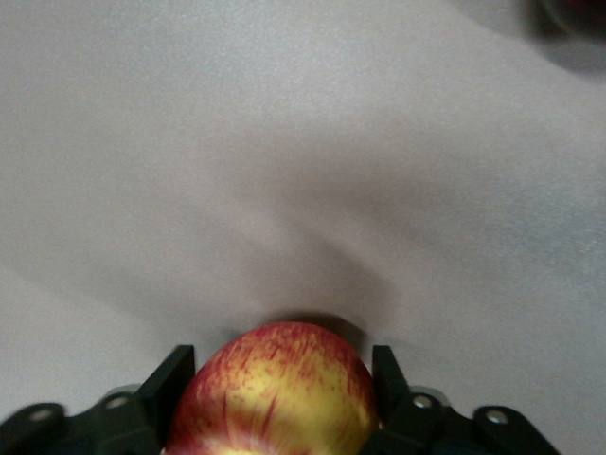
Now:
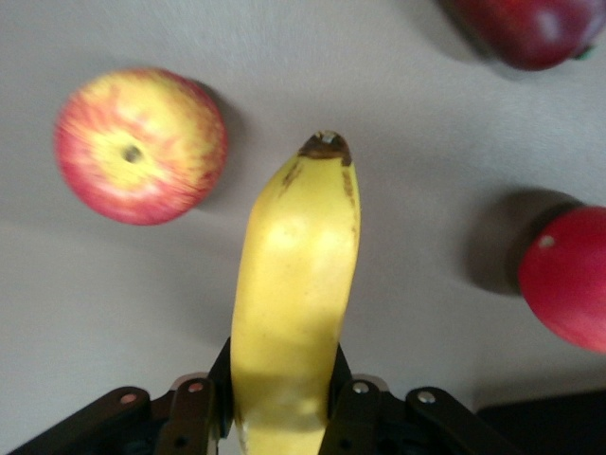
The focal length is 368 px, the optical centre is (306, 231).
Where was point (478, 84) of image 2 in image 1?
out of view
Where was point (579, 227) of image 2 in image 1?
out of view
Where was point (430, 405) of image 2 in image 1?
on the gripper
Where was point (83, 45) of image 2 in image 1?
[229, 256]
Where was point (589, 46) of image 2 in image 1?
out of view
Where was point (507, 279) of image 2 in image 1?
out of view
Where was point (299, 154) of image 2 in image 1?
moved
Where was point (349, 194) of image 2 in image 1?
moved
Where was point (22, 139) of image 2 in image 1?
[125, 330]
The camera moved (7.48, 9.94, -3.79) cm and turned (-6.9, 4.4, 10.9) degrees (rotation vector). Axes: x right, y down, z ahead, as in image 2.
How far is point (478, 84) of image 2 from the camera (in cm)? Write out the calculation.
Match in image 1: out of view, so can't triangulate
Depth ≈ 19.9 cm
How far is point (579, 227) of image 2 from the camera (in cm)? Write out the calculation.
Match in image 1: out of view, so can't triangulate
Depth ≈ 19.1 cm
